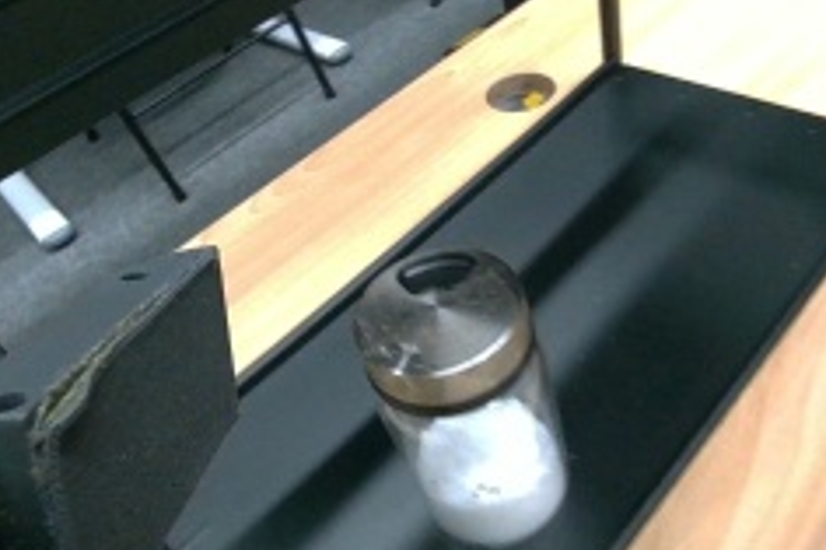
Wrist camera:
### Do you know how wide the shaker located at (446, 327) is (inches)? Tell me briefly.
The true width of the shaker located at (446, 327) is 2.0 inches.

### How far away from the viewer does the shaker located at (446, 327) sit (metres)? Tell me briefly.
In this image, the depth of the shaker located at (446, 327) is roughly 0.217 metres.

